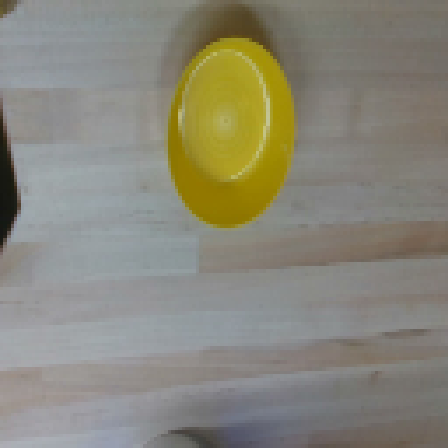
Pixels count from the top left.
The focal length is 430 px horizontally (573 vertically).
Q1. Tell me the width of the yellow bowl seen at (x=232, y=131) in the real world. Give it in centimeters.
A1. 11.1 cm

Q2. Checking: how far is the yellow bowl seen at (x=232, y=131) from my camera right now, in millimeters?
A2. 410 mm

